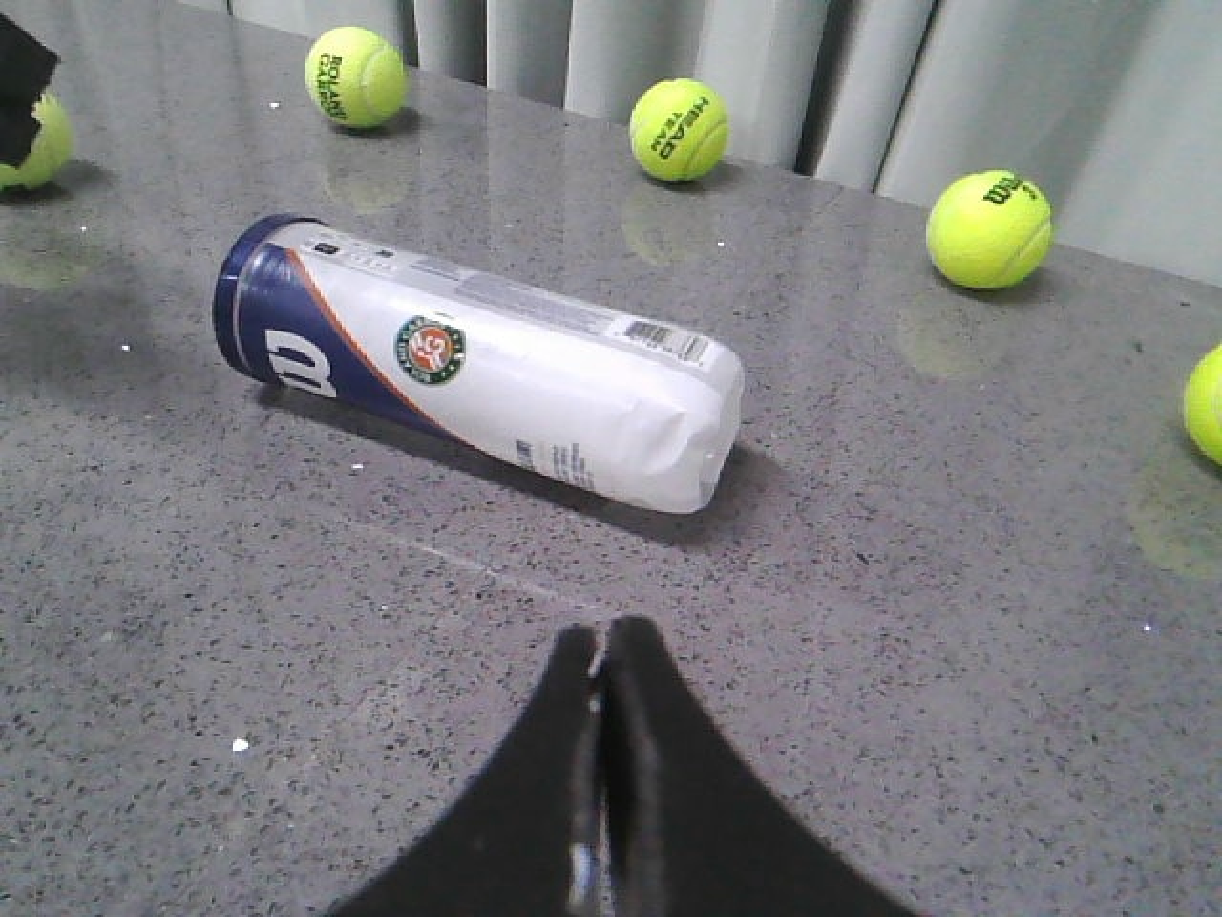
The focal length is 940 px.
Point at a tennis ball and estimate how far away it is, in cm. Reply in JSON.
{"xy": [676, 125], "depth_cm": 60.9}
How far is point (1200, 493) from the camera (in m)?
0.427
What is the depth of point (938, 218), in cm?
54.5
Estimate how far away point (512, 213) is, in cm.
59.1
